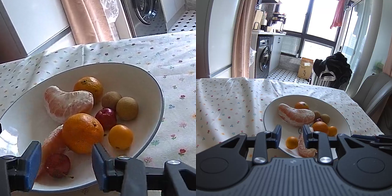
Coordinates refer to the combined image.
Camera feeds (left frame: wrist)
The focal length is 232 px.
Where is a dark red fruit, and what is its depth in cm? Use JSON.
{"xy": [59, 166], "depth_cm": 21.9}
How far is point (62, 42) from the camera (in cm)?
124.1
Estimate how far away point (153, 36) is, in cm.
42.9
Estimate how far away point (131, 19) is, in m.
1.625
